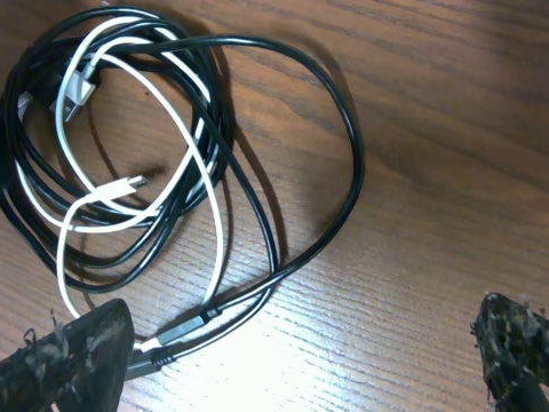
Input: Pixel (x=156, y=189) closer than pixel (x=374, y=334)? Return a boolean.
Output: false
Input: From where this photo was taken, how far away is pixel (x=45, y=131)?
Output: 21.9 cm
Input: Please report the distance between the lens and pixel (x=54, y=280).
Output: 21.4 cm
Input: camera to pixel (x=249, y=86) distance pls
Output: 19.2 cm
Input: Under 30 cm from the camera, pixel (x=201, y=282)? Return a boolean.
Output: true
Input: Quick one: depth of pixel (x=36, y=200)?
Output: 21.0 cm
